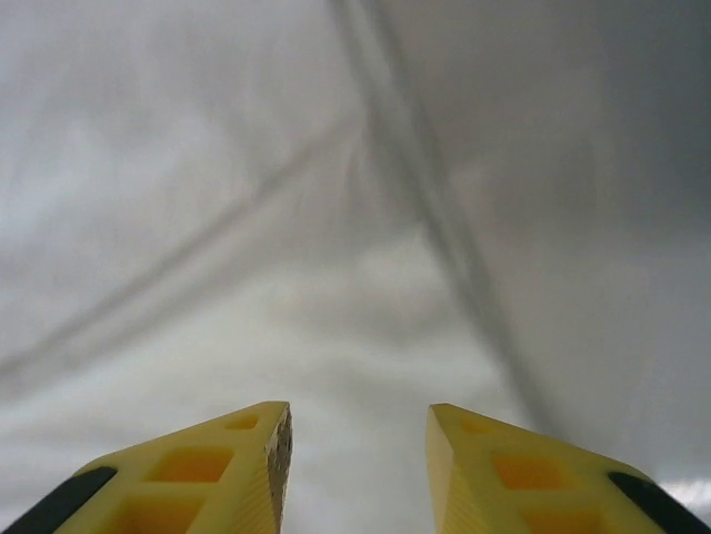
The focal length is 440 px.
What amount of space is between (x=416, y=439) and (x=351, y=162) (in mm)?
94

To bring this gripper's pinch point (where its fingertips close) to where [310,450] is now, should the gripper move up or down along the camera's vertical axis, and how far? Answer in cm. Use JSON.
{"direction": "down", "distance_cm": 3.5}

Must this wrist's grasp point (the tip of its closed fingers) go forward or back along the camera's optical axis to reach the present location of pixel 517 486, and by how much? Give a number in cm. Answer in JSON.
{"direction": "back", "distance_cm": 2.2}

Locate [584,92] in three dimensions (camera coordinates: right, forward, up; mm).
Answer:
(59, 111, 45)

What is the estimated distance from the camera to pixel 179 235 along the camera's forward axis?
0.17 meters

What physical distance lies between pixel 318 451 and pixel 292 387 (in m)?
0.03

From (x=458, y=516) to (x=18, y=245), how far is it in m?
0.23

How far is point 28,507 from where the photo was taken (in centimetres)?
24.0

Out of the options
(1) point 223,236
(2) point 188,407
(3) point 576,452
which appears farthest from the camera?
(2) point 188,407

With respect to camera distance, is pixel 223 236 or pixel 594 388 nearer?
pixel 594 388

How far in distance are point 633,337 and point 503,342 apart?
34 millimetres

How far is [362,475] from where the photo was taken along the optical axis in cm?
15.7

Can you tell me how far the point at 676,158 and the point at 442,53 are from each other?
6.5 cm

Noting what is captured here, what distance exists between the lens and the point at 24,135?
18.8cm

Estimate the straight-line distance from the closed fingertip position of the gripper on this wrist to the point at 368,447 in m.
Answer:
0.07

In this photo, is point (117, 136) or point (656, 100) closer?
point (656, 100)

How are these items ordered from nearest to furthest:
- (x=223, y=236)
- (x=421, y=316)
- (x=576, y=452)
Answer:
(x=576, y=452) → (x=421, y=316) → (x=223, y=236)

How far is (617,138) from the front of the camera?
0.11m

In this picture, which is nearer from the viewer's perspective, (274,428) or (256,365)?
(274,428)

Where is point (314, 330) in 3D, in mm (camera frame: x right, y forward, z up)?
(-13, 153, -22)

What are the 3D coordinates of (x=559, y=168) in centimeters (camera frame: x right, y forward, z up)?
(5.5, 11.6, 2.6)

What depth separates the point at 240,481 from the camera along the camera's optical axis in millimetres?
61

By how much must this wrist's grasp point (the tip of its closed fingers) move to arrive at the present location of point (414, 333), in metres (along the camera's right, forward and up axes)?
(0.018, 0.046, 0.013)

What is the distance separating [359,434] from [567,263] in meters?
0.09

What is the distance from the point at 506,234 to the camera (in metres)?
0.12

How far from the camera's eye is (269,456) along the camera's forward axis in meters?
0.07

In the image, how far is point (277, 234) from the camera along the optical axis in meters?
0.15
